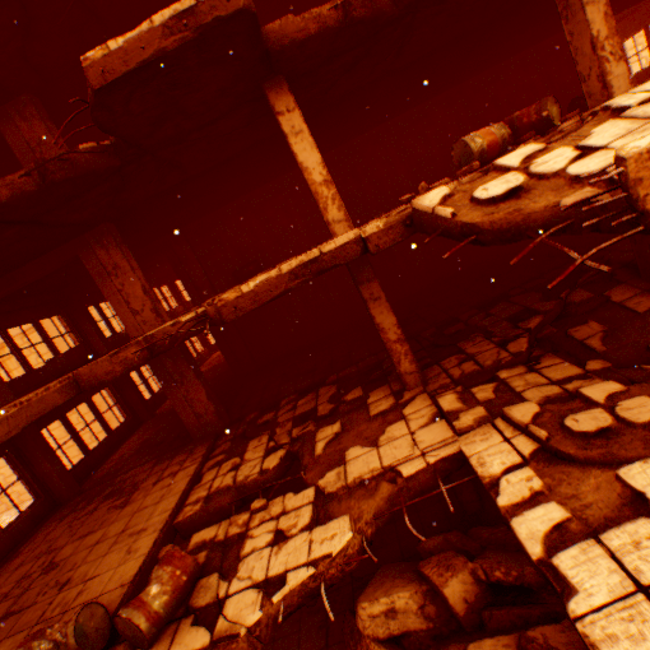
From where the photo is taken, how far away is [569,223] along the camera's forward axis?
11.0ft

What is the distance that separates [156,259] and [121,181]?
11.3 metres

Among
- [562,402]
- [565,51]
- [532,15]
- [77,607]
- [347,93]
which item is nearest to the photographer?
[562,402]

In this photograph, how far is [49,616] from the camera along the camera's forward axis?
243 inches

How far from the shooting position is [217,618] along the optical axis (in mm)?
4658

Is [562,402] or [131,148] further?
[131,148]

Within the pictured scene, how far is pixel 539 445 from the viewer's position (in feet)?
15.2

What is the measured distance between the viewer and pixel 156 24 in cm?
462

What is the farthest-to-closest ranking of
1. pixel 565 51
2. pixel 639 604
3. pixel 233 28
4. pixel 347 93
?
pixel 565 51 → pixel 347 93 → pixel 233 28 → pixel 639 604

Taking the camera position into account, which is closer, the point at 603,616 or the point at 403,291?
the point at 603,616

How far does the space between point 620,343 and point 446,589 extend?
15.6 ft

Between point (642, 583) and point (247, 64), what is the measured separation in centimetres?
712

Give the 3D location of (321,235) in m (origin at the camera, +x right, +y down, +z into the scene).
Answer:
(-0.09, -3.18, 14.55)

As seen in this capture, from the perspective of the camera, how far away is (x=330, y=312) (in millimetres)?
15114

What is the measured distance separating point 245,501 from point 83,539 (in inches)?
142

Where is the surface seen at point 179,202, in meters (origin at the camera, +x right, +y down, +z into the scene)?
(-3.80, -3.21, 10.88)

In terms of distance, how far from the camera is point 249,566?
511cm

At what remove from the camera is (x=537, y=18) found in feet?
33.8

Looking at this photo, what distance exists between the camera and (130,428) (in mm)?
15241

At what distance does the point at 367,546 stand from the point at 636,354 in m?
5.11

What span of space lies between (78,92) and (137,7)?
277 centimetres

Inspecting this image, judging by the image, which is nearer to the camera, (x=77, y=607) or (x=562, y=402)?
(x=562, y=402)

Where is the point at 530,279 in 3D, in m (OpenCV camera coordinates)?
(5.17, -1.13, 10.06)
